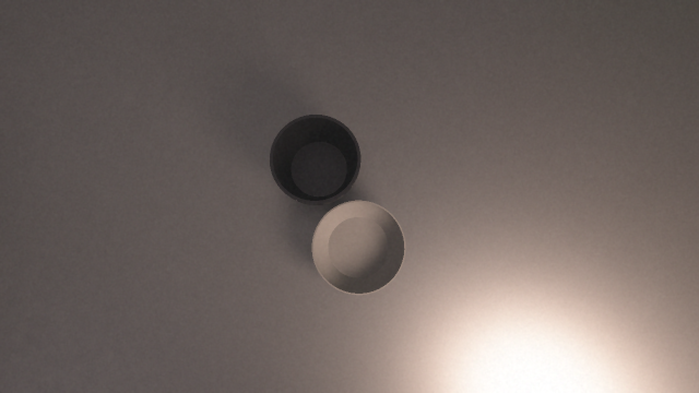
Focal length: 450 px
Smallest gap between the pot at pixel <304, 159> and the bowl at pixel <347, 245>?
6 mm
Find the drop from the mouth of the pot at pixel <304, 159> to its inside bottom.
68 mm
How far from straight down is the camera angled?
7 deg
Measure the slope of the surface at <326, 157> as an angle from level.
0 deg
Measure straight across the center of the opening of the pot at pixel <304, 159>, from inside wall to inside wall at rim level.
101 mm
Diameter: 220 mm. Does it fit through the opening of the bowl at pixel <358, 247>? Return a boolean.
False
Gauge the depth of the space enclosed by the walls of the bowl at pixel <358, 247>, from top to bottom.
32 mm
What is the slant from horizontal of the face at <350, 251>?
0 deg
